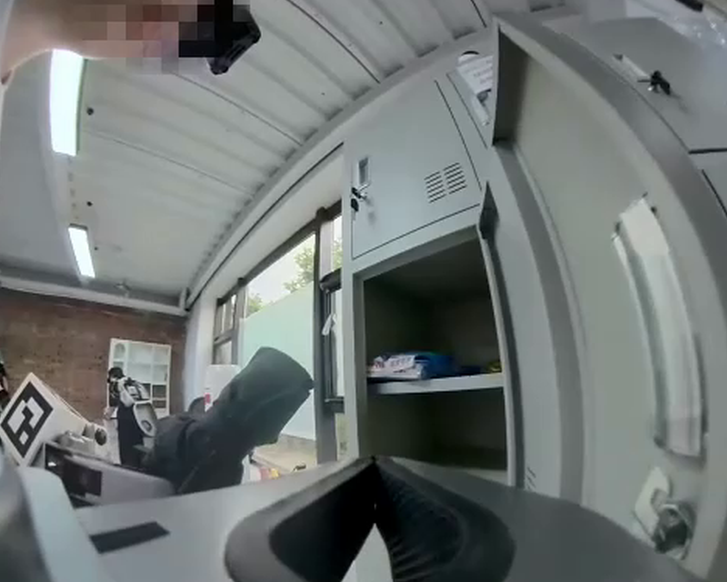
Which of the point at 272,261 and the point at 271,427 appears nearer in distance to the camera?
the point at 271,427

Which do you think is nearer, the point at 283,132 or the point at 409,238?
the point at 409,238

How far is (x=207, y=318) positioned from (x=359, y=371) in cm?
364.4

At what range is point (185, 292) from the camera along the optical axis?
358.7 cm

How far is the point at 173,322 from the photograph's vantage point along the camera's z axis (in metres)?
3.435

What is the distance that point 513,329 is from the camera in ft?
0.760

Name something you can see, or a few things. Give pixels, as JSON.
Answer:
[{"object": "door", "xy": [614, 322]}]

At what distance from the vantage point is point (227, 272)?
272.7 centimetres

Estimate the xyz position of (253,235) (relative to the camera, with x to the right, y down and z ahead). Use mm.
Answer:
(-1034, -551, 2166)

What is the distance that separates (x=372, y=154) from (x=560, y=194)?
49.0 cm

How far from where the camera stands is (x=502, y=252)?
0.820 ft

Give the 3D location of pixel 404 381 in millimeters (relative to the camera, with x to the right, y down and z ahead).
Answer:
(70, 152, 373)

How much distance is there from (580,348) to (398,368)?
0.295 m

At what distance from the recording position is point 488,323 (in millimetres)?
617

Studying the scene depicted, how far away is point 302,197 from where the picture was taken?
1.822m

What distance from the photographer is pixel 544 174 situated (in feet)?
0.453

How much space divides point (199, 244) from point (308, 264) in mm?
1707

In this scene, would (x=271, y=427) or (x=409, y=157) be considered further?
(x=409, y=157)
